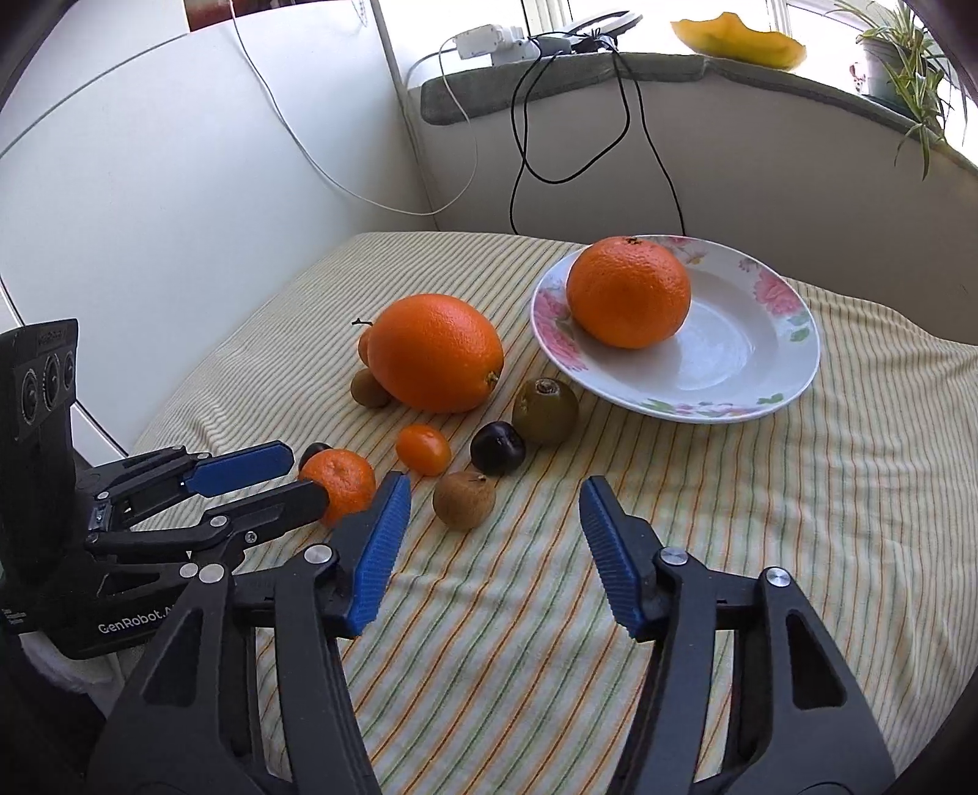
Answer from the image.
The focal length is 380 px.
If the robot grabbed the brown fruit at pixel (463, 498) when it meant to grab the large orange at pixel (629, 293), did it err to the left or right?
left
If the arm picks up the large orange at pixel (629, 293) and sets it down on the brown fruit at pixel (463, 498), is its sideways motion in the image rightward?
no
In top-left-origin pixel coordinates, is the y of the large orange at pixel (629, 293) minus the y of the brown fruit at pixel (463, 498) negative or positive?
negative
